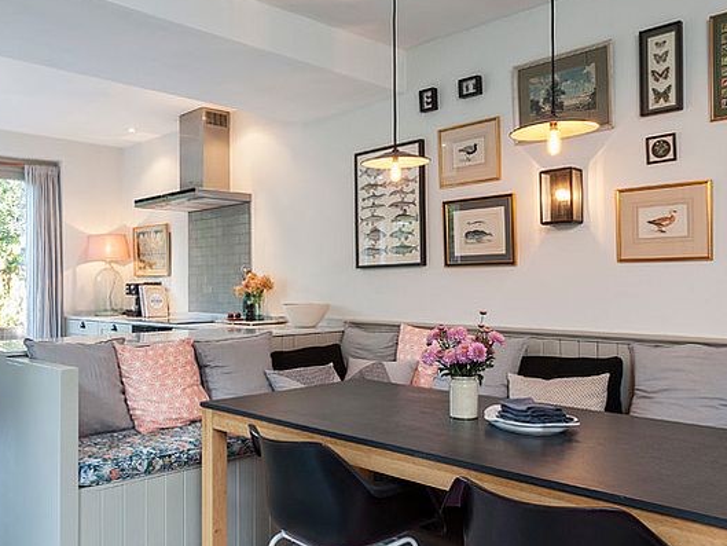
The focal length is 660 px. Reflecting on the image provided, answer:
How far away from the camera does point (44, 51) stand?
3243mm

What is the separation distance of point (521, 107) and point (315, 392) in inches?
79.2

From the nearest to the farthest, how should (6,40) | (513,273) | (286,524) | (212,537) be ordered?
(286,524) → (212,537) → (6,40) → (513,273)

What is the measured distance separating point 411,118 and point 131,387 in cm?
238

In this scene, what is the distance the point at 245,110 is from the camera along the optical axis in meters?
4.48

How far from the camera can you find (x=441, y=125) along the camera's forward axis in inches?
160

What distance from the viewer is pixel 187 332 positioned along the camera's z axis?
4.25 metres

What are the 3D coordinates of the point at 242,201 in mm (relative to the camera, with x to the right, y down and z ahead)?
(-997, -581, 5333)

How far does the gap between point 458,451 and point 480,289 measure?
219 centimetres

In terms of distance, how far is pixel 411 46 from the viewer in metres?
4.20

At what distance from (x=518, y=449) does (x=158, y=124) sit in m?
5.00

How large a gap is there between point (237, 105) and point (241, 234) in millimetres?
1351

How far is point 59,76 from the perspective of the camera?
444 centimetres

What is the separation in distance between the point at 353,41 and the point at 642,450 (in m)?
2.93

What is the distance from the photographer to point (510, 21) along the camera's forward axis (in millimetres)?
3758

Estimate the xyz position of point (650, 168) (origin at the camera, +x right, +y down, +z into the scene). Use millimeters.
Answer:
(1359, -497, 3278)

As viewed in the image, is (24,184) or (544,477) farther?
(24,184)

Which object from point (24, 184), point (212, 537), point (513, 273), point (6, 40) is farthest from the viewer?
point (24, 184)

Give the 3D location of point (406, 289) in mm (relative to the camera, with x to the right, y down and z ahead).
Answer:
(260, 107, 4258)

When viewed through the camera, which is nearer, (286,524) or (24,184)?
(286,524)

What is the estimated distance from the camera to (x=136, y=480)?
8.24ft

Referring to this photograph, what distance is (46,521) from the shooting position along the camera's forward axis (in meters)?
2.36

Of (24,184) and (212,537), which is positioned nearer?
(212,537)
